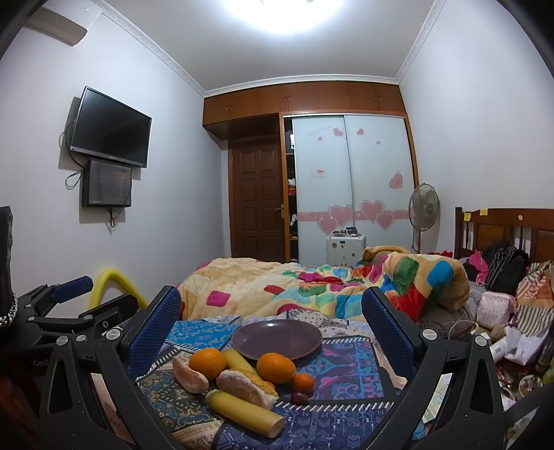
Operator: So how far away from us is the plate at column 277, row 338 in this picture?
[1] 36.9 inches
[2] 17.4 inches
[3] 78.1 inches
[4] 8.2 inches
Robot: 2
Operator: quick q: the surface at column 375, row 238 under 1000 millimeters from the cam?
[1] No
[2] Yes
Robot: 1
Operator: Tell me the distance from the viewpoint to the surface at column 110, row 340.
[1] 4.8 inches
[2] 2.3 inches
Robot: 2
